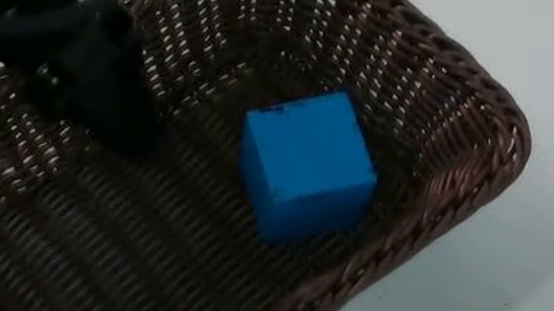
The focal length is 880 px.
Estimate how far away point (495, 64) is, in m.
0.508
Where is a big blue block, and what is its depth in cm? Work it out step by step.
Pixel: (306, 164)
Edges: (292, 102), (322, 232)
Size in the image = sqrt((322 - 292)^2 + (232 - 102)^2) = 133 px
Real size: about 6.6 cm
Depth = focal length * real size / size in the image = 880 * 6.6 / 133 = 43.7 cm
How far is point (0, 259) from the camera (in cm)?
45.4
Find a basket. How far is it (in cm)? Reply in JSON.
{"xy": [73, 295], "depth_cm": 44.5}
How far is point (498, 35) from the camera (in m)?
0.517
